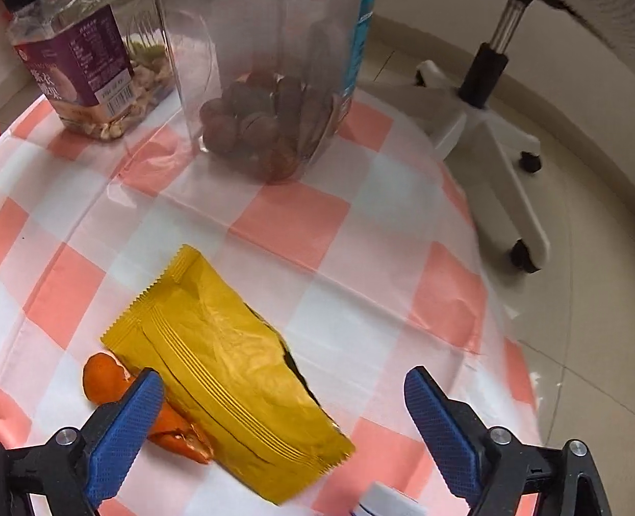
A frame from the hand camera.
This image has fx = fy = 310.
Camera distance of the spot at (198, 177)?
Roughly 19.2 centimeters
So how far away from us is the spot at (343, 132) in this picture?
Roughly 22.5 centimeters
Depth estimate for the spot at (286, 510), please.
Roughly 12.0 centimeters
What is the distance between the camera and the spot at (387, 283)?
Roughly 17.5 centimeters
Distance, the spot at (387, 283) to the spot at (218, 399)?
Roughly 10.9 centimeters
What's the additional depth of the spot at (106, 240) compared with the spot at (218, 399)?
Roughly 4.5 centimeters
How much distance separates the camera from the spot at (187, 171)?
Roughly 19.3 centimeters
